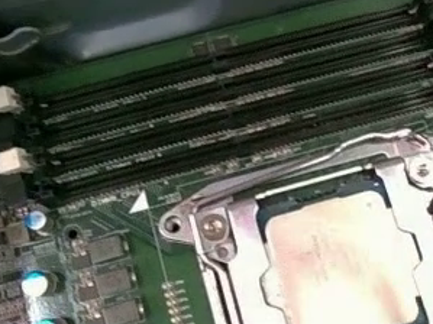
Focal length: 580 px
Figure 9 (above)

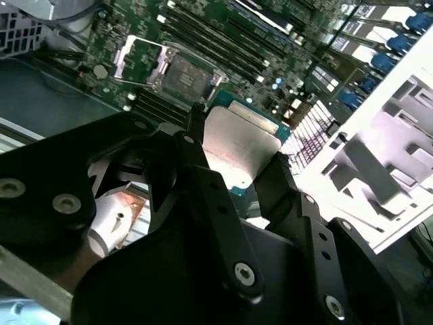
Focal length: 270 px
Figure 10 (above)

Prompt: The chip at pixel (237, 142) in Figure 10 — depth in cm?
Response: Around 14.3 cm.

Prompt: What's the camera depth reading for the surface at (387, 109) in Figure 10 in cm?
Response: Somewhere near 40.4 cm.

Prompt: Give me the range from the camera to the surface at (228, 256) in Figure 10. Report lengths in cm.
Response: Close to 6.3 cm.

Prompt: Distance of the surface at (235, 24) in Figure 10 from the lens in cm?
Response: About 34.4 cm from the camera.

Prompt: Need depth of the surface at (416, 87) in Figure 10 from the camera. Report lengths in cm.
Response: It's about 37.3 cm away.

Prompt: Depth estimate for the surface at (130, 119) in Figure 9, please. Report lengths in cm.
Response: Roughly 19.3 cm.

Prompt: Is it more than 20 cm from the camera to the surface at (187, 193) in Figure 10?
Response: No

